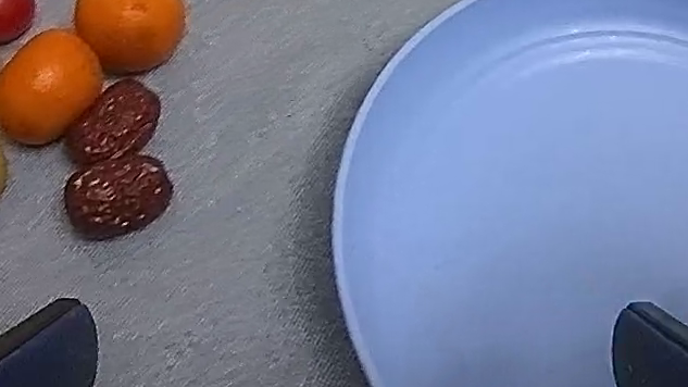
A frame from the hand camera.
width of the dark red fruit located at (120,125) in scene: 0.021 m
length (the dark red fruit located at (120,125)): 0.032 m
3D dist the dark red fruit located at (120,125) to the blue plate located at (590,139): 0.146 m
